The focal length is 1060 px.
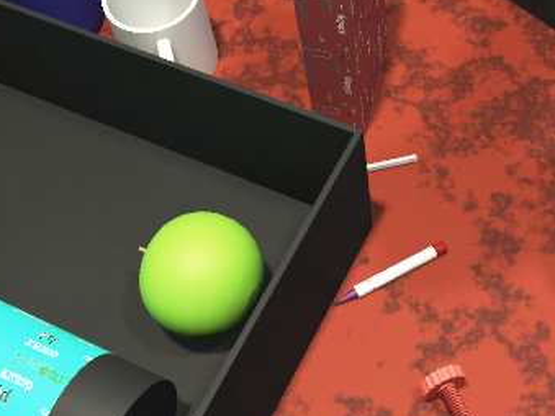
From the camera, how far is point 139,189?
0.776 metres

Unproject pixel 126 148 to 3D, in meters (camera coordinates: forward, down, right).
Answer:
(0.796, -0.045, -0.113)

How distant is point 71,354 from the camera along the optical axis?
62.6 cm

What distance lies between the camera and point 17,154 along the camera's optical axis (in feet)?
2.642

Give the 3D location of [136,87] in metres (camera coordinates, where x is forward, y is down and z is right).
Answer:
(0.730, -0.083, -0.097)

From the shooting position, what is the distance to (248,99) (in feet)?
2.185

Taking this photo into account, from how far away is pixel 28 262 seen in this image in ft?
2.482

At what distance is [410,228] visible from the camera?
0.735m

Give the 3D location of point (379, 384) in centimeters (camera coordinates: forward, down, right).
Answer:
(68.2, 11.3, 6.5)

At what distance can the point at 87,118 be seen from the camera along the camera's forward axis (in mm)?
814

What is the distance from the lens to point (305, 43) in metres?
0.696

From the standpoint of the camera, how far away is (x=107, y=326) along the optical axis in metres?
0.723
